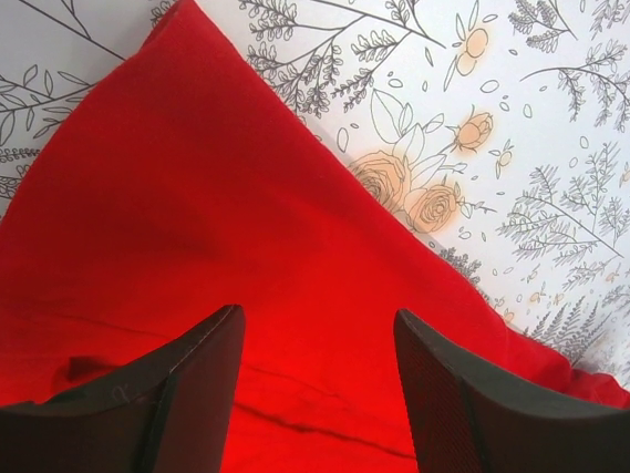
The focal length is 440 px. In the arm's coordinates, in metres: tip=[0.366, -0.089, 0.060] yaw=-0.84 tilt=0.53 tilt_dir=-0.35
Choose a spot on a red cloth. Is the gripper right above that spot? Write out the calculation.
Red cloth: pixel (181, 198)
Spot straight below the gripper: (279, 266)
Gap right in the picture ≈ -0.033 m
Gap up in the picture ≈ 0.039 m
Picture right, in the arm's axes = (cos(yaw), sin(yaw)) = (cos(-0.84), sin(-0.84)) = (0.667, -0.745)
Picture up, in the arm's axes = (-sin(yaw), cos(yaw)) = (0.745, 0.667)
Move = gap right · picture right + gap up · picture up = -0.033 · (0.667, -0.745) + 0.039 · (0.745, 0.667) = (0.007, 0.051) m
Goal = tip + move = (0.366, -0.089) + (0.007, 0.051) = (0.373, -0.038) m
Length of the move = √(0.007² + 0.051²) = 0.051 m
Lined up (within 0.02 m)? 0.051 ≥ 0.02, so no
